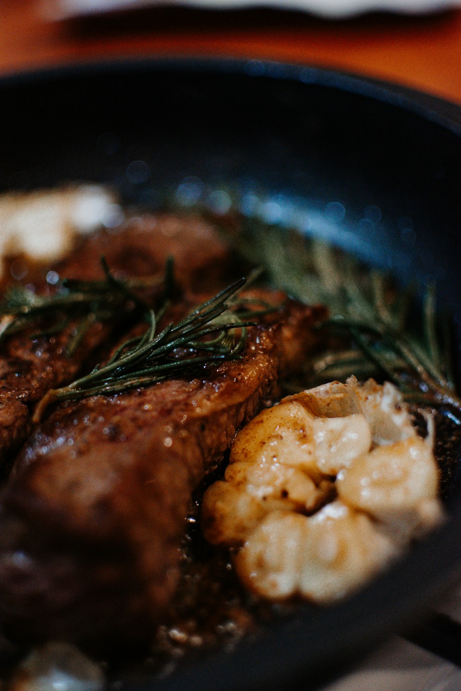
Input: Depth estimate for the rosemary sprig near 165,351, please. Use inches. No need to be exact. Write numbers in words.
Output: Eight inches.
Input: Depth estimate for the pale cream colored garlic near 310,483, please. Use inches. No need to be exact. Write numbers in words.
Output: Seven inches.
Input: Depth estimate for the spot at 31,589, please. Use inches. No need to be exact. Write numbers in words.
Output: Six inches.
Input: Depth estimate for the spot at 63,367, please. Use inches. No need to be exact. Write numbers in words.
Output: Eight inches.
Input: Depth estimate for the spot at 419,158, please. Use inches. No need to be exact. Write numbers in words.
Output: Ten inches.
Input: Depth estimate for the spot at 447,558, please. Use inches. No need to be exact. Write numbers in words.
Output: Six inches.
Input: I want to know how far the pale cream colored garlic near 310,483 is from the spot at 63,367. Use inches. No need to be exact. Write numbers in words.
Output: Three inches.
